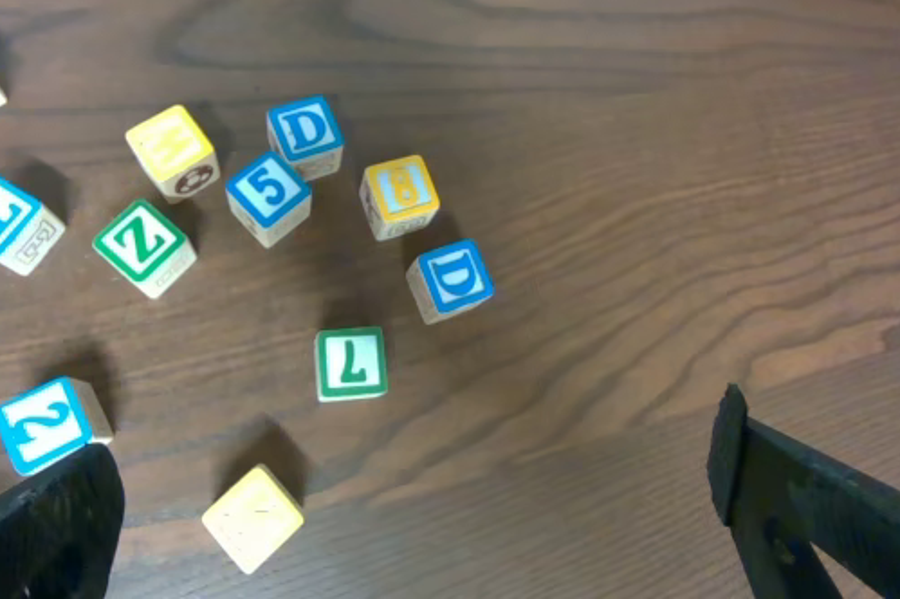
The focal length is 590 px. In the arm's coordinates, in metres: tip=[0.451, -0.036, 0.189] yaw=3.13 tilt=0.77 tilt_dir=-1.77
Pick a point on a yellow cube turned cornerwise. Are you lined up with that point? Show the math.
Yellow cube turned cornerwise: at (251, 518)
Where the gripper would land, going straight down: (329, 474)
Offset right in the image ~ -0.033 m
Offset up in the image ~ -0.016 m
Image right, in the arm's axes = (cos(yaw), sin(yaw)) = (cos(3.13), sin(3.13)) = (-1.000, 0.012)
Image up, in the arm's axes = (-sin(yaw), cos(yaw)) = (-0.012, -1.000)
Move = offset right * image right + offset up * image up = -0.033 * (-1.000, 0.012) + (-0.016) * (-0.012, -1.000) = (0.033, 0.016) m
Goal = tip + move = (0.451, -0.036) + (0.033, 0.016) = (0.484, -0.020) m
Length of the move = sqrt(0.033**2 + 0.016**2) = 0.037 m
Lined up (within 0.02 m)? 0.037 >= 0.02, so no
